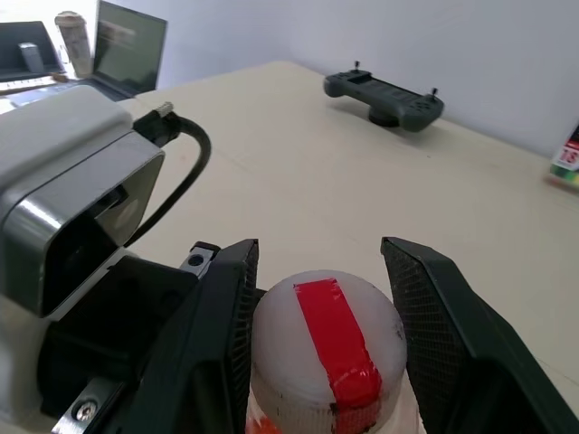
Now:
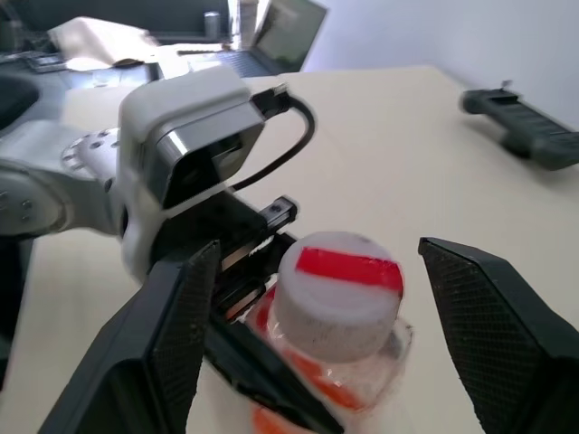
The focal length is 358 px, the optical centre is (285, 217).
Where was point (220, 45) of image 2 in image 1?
[51, 78]
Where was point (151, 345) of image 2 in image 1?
on the gripper
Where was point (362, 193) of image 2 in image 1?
[265, 197]
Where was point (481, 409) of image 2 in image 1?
on the gripper
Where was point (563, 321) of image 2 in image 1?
on the gripper
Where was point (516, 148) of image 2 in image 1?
[383, 120]
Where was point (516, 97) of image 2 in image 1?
[369, 74]
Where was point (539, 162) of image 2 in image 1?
[405, 127]
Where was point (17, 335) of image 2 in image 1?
out of view
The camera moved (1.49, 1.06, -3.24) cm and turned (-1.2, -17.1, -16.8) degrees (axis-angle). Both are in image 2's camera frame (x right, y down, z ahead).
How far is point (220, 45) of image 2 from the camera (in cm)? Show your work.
Same point in image 1: (51, 78)
Lens distortion: small
With the camera's turn undone = (51, 78) rotated by (1.2, 17.1, 16.8) degrees = (223, 45)
Disparity in x = 223 - 220 = 3 px, too small to triangulate
Estimated depth: about 126.1 cm
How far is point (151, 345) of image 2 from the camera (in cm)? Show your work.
Same point in image 1: it moves with the camera, so can't triangulate
Estimated depth: about 6.0 cm
